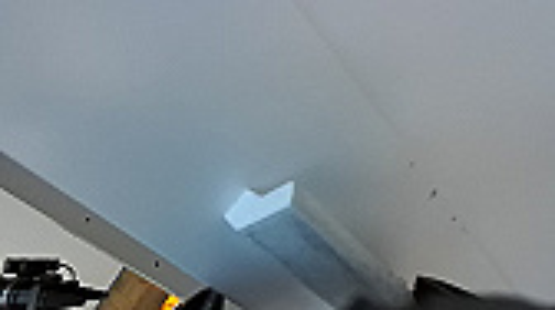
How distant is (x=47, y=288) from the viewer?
1.798 feet

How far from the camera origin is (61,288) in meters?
0.556
